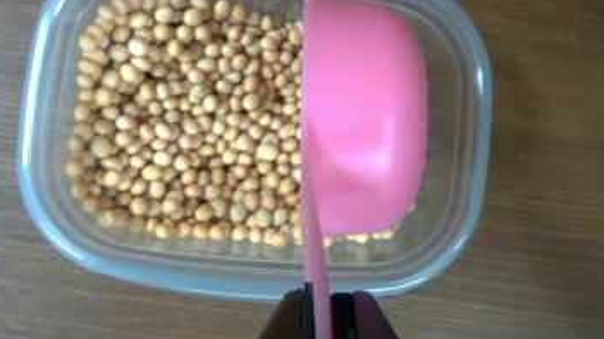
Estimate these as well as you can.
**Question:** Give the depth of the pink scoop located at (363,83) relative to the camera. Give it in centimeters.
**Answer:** 13.7

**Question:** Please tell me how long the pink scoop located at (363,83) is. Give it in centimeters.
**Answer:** 6.0

